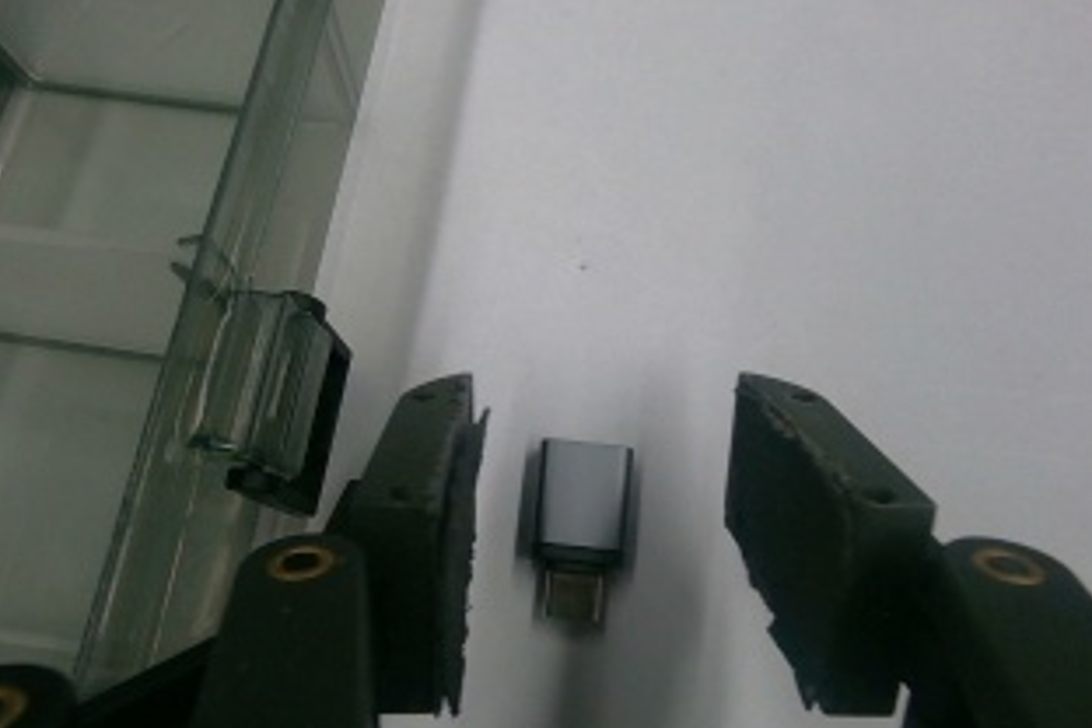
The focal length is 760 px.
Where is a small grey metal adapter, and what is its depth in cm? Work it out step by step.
Position in the image: (582, 467)
Edge pixels: (572, 621), (588, 446)
Span in pixels = √((588 - 572)² + (621 - 446)²) = 176 px
Actual span ≈ 2.7 cm
Distance = focal length · actual span / span in pixels = 760 · 2.7 / 176 = 11.7 cm
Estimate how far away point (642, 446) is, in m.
0.126
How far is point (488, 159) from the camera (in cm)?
14.1
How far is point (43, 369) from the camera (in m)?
0.125
